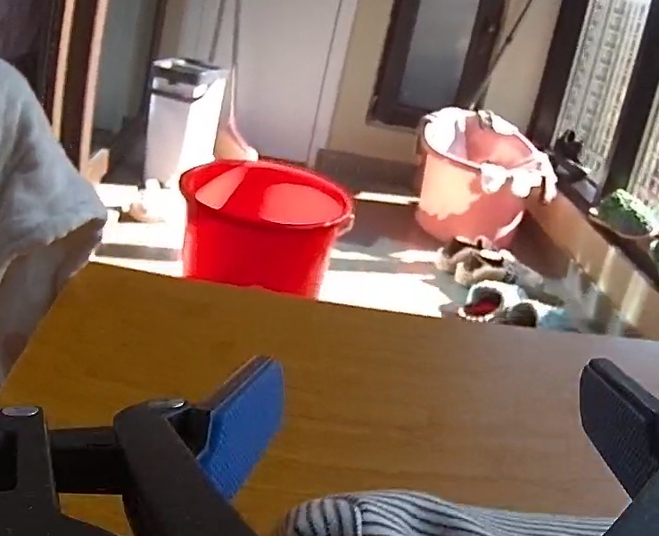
I'd like the distance from the camera to the point at (435,131). Reply in plain English.
It's about 7.3ft away.
I'd like the distance from the camera to the point at (294,361). Reply in plain English.
It's about 1.4ft away.
I'd like the distance from the camera to the point at (304,160). Reply in plain English.
It's about 8.4ft away.
I'd like the distance from the camera to the point at (112,36). Reply in plain English.
It's about 7.1ft away.
